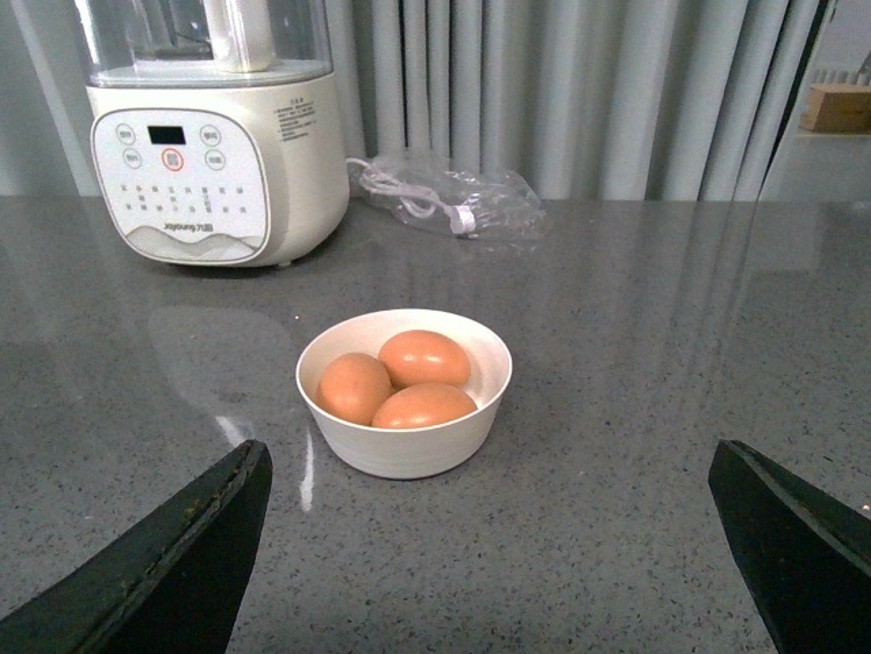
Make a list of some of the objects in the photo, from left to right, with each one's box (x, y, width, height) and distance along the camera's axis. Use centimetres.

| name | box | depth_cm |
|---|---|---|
| white electric food steamer | [75, 0, 273, 266] | 43.1 |
| white bowl | [295, 309, 218, 171] | 27.2 |
| brown egg | [316, 353, 76, 72] | 29.6 |
| white power cord | [346, 158, 129, 78] | 66.4 |
| clear plastic bag | [347, 150, 200, 90] | 66.4 |
| brown egg | [372, 383, 104, 46] | 28.0 |
| brown egg | [378, 330, 93, 58] | 32.5 |

